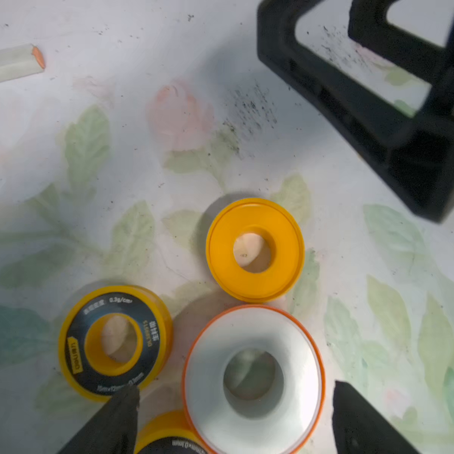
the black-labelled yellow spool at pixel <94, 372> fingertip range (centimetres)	8
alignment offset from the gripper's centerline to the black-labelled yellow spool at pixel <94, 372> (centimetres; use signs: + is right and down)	(-7, 2)
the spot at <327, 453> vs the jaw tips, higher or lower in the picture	lower
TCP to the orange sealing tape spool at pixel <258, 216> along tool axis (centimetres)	7
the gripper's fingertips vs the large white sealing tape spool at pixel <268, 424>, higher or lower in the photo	higher
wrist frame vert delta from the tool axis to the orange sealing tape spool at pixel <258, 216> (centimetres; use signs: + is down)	-3
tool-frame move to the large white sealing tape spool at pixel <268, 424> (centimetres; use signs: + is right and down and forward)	(2, 4, 1)
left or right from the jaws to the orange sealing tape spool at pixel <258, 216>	right
